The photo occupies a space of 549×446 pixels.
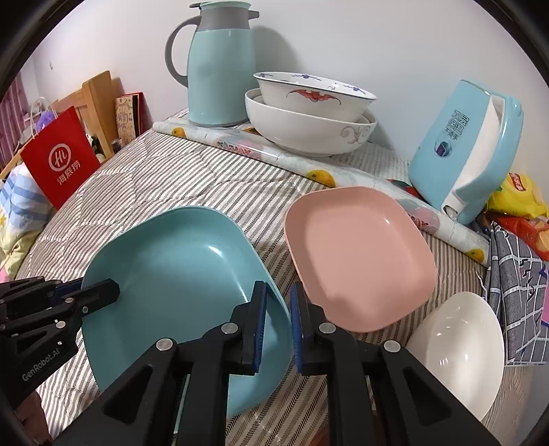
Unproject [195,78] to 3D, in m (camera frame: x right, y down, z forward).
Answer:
(-0.139, -0.261, 0.263)

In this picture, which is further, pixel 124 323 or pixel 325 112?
pixel 325 112

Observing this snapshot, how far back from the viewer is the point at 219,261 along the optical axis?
0.524ft

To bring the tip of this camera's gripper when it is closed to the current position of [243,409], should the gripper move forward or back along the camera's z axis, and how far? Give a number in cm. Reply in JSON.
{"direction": "back", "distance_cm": 3.7}

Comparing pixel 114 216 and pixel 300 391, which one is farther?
pixel 114 216

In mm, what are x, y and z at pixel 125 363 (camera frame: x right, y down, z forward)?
(-114, 97, 103)

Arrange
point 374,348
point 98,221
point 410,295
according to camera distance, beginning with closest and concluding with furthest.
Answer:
point 374,348 < point 410,295 < point 98,221

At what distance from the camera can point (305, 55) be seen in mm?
286

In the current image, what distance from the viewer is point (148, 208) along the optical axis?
0.22 meters

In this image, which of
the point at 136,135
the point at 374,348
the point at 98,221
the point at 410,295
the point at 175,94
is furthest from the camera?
the point at 136,135

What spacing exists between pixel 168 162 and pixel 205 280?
21.7 centimetres

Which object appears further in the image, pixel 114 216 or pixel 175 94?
pixel 175 94

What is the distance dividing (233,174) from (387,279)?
0.728 ft

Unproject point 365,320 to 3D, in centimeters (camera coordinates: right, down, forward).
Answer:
(7.7, 7.7, 16.6)

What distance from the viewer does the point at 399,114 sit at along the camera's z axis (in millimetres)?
299

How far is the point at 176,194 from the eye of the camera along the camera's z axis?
0.24 meters

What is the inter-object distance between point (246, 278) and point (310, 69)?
38.2 centimetres

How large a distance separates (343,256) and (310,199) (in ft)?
0.22

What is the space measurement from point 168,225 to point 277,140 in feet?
0.57

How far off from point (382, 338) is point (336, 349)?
0.425ft

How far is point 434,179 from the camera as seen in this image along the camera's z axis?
228 mm

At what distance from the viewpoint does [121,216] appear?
0.21 metres

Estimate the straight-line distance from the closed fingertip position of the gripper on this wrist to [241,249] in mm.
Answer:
44

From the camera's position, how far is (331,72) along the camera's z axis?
295 mm

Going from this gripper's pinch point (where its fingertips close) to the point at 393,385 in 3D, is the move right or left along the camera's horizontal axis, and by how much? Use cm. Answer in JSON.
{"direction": "right", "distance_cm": 3.3}

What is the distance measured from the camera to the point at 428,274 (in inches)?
6.58

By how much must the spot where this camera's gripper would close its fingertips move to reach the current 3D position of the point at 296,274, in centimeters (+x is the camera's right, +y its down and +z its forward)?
(1.5, 0.0, 6.0)
